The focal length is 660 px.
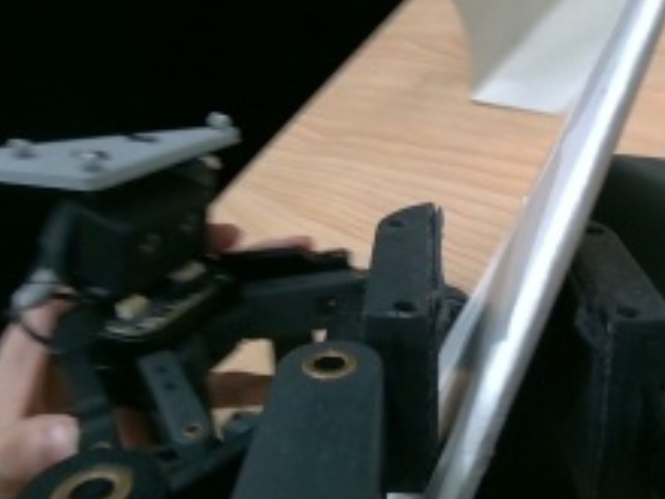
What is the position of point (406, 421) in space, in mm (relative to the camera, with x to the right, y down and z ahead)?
(9, 20, 75)

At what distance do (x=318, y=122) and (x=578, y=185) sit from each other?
1.628 feet

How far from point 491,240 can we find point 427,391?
0.243 meters

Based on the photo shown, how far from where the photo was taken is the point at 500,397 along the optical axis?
0.077 meters

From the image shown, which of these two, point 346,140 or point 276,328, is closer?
point 276,328

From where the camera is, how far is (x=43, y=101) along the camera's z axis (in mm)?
908

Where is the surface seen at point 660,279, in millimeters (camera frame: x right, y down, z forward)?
(119, 11, 225)

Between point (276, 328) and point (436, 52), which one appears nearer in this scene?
point (276, 328)

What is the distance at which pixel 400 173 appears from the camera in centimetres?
40.7

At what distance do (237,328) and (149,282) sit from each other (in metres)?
0.034

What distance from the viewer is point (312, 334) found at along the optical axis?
0.253 metres

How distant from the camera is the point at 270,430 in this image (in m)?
0.064

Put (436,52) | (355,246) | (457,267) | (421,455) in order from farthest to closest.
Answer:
1. (436,52)
2. (355,246)
3. (457,267)
4. (421,455)

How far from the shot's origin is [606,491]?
0.077 metres

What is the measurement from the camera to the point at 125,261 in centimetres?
22.2

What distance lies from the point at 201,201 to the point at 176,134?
26 millimetres

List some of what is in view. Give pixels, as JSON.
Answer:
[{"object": "thin cover", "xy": [551, 222]}]

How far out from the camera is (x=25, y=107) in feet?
2.966
